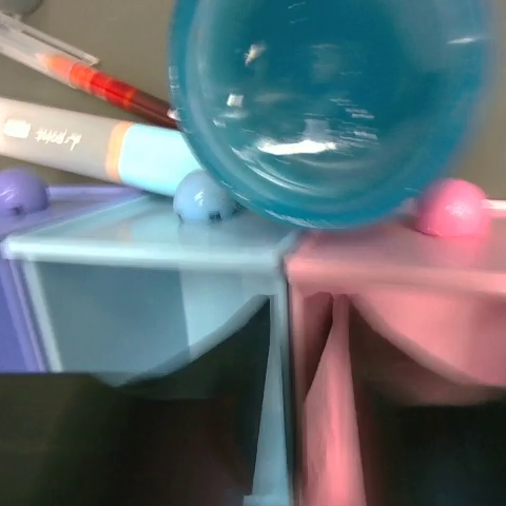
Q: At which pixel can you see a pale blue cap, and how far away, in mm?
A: <78, 142>, 155 mm
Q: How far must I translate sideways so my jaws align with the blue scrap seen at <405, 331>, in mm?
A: I don't see the blue scrap anywhere in the frame.
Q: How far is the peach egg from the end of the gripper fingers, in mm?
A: I don't see any peach egg in this image.
